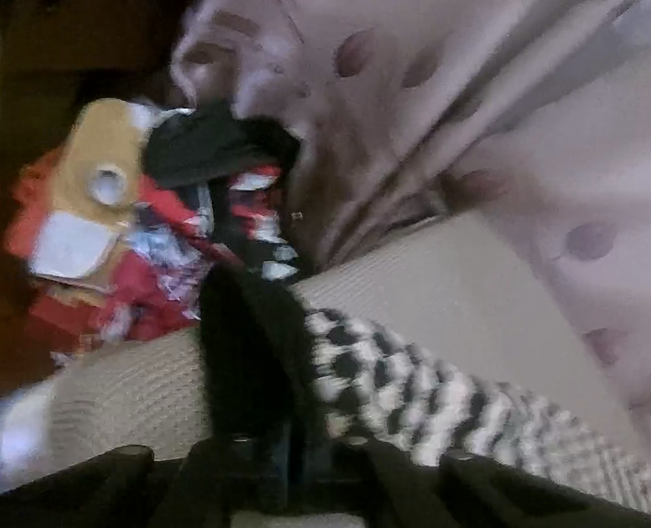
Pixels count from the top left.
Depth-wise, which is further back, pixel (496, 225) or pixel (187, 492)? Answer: pixel (496, 225)
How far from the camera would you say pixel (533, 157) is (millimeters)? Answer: 550
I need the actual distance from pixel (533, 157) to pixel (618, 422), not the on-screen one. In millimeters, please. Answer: 344
